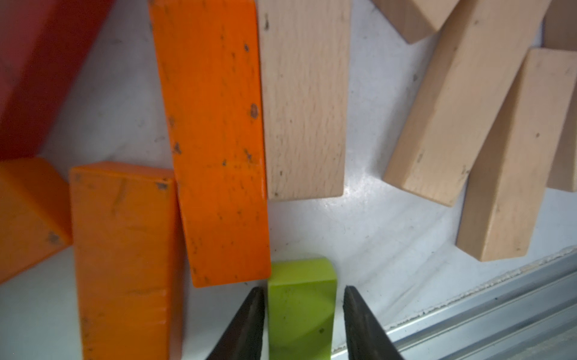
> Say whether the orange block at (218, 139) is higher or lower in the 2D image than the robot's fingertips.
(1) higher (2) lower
1
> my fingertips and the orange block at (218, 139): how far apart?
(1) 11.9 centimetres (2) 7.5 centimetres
2
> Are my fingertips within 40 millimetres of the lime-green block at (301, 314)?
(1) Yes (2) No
1
